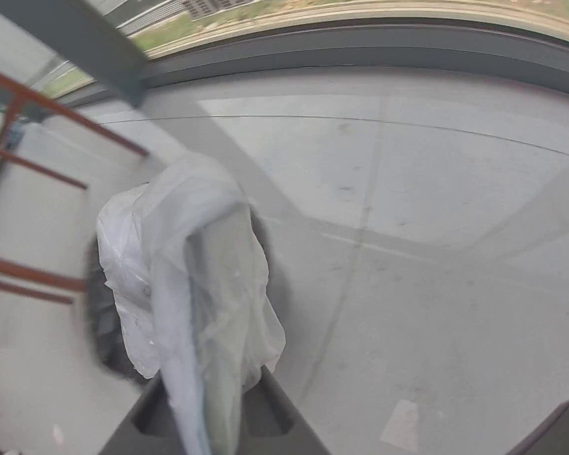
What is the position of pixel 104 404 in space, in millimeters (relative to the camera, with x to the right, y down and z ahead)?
(-424, 474, 484)

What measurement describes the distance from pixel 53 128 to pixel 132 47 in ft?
3.31

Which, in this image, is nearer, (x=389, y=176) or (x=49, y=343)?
(x=389, y=176)

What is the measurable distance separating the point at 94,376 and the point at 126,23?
1039 mm

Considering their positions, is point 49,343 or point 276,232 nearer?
point 276,232

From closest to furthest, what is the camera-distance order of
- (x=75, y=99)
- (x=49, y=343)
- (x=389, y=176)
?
(x=389, y=176) < (x=49, y=343) < (x=75, y=99)

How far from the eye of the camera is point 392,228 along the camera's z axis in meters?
0.40

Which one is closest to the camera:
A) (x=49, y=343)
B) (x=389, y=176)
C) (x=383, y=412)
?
(x=383, y=412)

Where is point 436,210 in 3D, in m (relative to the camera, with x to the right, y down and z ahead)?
(0.235, -0.022, 0.384)

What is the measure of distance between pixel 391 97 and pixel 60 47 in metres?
0.84

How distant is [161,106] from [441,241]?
30.78 inches

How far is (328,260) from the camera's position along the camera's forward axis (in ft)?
1.38

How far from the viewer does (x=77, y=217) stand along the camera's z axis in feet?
2.34

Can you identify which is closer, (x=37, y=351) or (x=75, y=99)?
(x=37, y=351)

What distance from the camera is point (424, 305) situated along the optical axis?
361 millimetres

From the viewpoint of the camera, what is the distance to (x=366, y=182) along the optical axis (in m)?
0.43

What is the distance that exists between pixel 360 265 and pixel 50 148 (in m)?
1.59

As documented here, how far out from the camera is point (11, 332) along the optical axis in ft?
2.43

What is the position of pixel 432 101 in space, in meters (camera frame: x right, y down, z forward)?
(0.277, -0.213, 0.418)

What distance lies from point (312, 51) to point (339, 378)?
23.50 inches

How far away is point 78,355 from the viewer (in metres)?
0.55

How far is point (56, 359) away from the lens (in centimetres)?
58.3

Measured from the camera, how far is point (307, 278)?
1.398 feet
